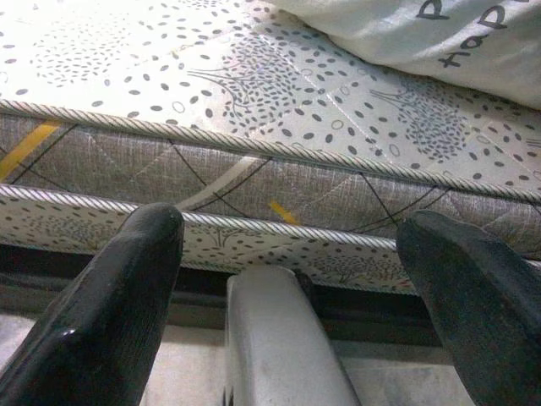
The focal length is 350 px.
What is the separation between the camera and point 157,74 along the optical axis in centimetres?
27.3

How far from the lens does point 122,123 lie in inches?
9.44

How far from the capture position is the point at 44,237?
1.172 feet

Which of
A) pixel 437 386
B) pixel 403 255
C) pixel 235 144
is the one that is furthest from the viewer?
pixel 437 386

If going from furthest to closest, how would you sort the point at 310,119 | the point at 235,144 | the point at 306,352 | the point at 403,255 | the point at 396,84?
the point at 396,84
the point at 310,119
the point at 235,144
the point at 306,352
the point at 403,255

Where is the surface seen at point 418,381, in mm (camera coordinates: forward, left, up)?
(582, -243, -301)

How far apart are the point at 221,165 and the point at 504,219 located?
0.23 meters

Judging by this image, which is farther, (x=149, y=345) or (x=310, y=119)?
(x=310, y=119)

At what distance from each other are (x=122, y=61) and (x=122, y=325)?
27.1cm

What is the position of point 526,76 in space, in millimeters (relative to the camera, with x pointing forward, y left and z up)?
(272, -200, 102)

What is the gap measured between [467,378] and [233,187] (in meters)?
0.21

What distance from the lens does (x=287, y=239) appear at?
31.8 centimetres

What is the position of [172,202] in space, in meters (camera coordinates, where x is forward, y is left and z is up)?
(0.274, 0.082, 0.001)

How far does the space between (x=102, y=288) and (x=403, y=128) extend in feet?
0.92

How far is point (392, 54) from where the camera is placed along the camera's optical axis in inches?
11.53

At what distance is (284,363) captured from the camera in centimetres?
19.8

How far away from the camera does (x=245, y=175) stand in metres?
0.26

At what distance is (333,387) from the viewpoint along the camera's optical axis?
7.27 inches

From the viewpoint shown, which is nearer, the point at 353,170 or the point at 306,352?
the point at 306,352

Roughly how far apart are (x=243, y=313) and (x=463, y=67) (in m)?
0.26

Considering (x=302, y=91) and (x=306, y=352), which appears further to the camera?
(x=302, y=91)

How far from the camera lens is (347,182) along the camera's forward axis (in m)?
0.26

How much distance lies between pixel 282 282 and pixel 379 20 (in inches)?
8.90
